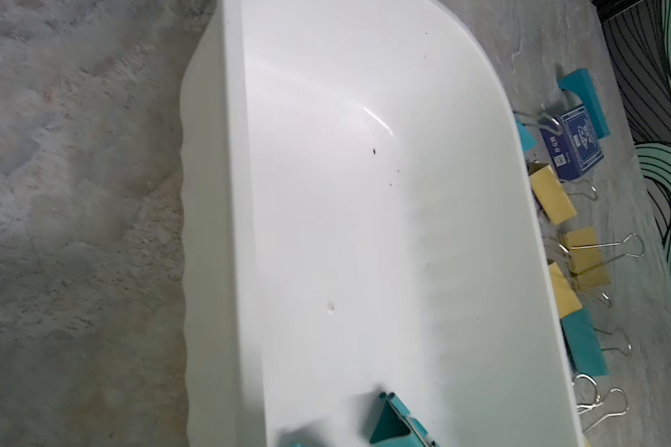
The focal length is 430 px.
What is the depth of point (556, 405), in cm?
18.2
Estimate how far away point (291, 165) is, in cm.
19.3
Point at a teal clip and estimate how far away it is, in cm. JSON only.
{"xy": [577, 82], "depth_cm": 47.2}
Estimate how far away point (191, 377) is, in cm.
13.8
